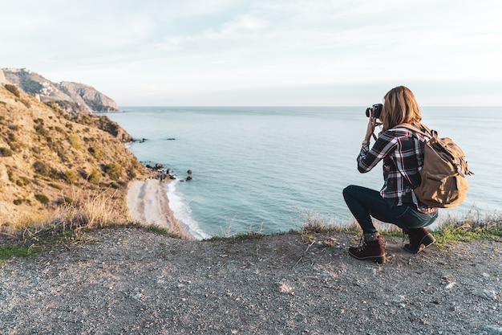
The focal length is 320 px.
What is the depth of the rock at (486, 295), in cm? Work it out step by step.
Edges: (472, 292), (496, 296)
Actual size: about 32.2 cm
Apparent size = sqrt((496 - 472)^2 + (296 - 292)^2) = 24 px
Depth = focal length * actual size / apparent size = 320 * 32.2 / 24 = 429.3 cm
